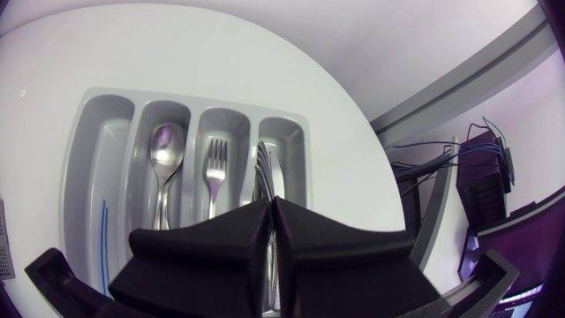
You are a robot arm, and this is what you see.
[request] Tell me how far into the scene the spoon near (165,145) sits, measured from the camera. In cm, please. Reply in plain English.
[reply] The camera sees the spoon near (165,145) at a depth of 20.2 cm.
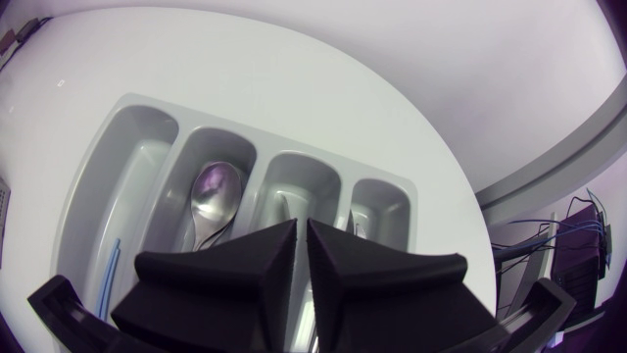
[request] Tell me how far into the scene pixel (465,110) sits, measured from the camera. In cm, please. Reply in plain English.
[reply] The camera sees pixel (465,110) at a depth of 49.9 cm.
